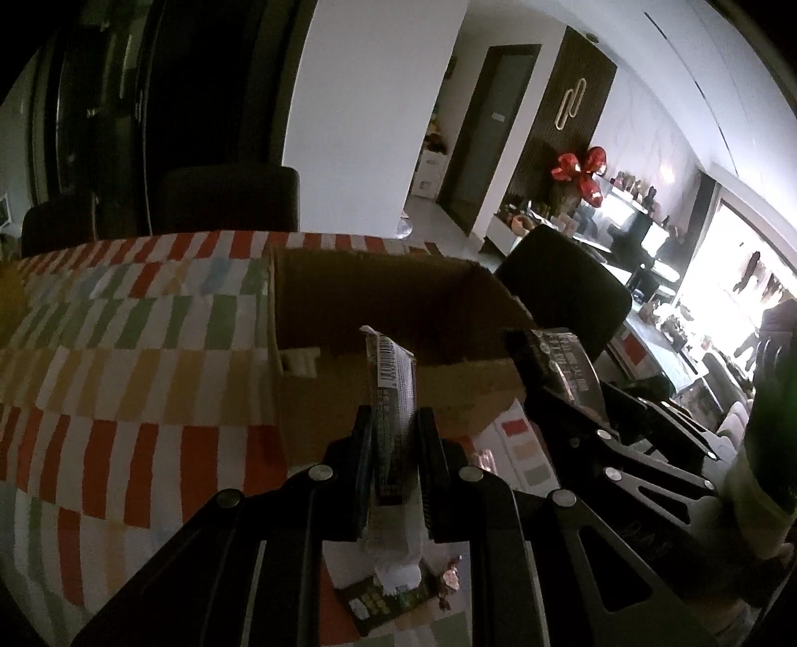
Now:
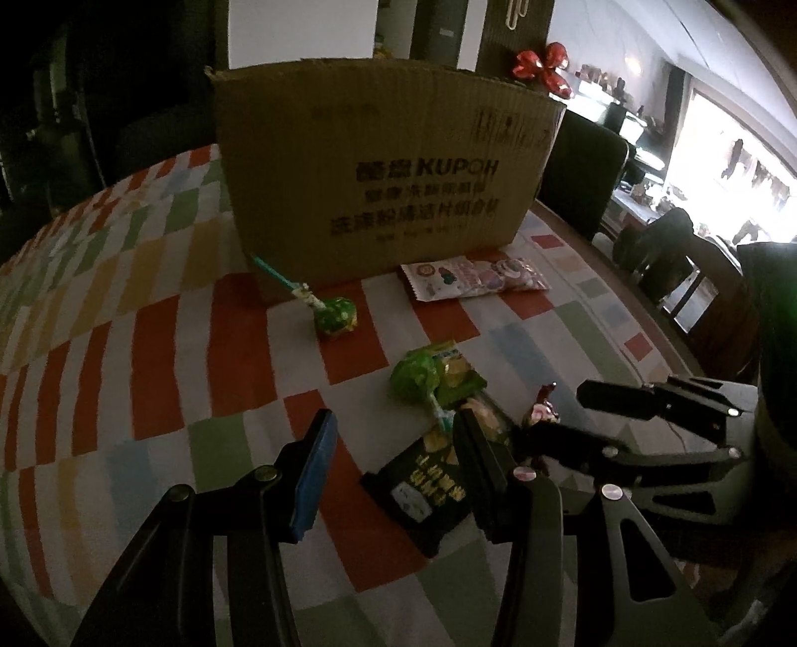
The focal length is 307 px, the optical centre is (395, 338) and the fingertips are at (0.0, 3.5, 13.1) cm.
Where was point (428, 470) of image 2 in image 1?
[372, 595]
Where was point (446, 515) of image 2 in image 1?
[377, 619]
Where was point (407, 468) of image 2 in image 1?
[360, 590]
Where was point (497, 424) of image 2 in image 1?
[419, 574]
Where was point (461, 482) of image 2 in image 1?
[388, 604]
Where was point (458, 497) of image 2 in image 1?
[385, 611]
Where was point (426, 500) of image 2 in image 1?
[367, 610]
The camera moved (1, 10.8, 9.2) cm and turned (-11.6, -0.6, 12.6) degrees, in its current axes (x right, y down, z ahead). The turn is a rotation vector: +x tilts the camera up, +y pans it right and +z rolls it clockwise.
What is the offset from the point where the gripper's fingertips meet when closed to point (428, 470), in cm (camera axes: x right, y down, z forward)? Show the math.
Same point in image 1: (372, 595)
Lens distortion: too large to triangulate
Estimated depth ≈ 13.7 cm
Right of the camera ≈ 1.6 cm
Down from the camera ≈ 6.3 cm
From the fingertips = (right, down, depth) − fingertips = (1.6, 6.3, 13.7) − (0.0, 3.5, 13.1) = (1.6, 2.8, 0.6) cm
Between the fingers? no
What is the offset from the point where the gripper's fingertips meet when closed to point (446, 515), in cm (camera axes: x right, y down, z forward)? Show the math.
Same point in image 1: (377, 619)
Lens distortion: too large to triangulate
Estimated depth ≈ 12.3 cm
Right of the camera ≈ 2.4 cm
Down from the camera ≈ 8.1 cm
From the fingertips = (right, down, depth) − fingertips = (2.4, 8.1, 12.3) − (0.0, 3.5, 13.1) = (2.4, 4.6, -0.8) cm
Between the fingers? no
